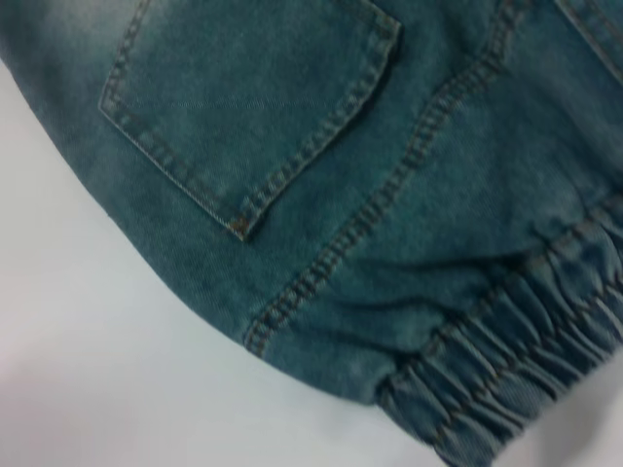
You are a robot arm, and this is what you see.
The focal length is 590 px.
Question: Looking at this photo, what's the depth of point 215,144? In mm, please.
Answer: 258 mm, roughly.

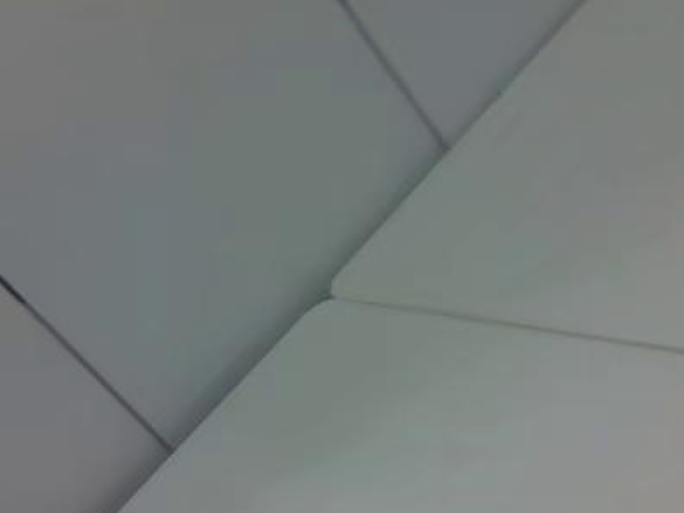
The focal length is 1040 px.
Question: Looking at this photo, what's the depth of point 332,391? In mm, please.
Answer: 804 mm, roughly.

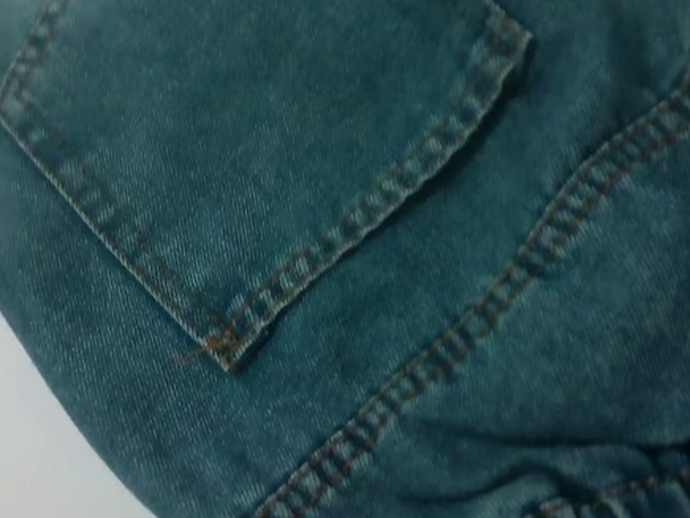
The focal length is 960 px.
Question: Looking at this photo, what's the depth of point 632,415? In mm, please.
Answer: 209 mm, roughly.

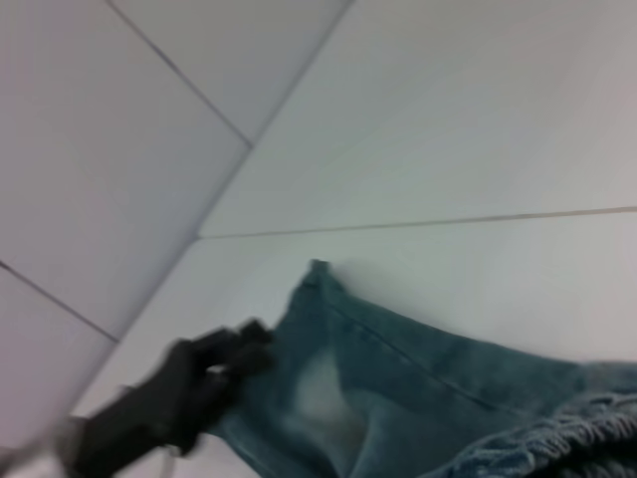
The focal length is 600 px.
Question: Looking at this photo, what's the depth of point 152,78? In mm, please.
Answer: 937 mm, roughly.

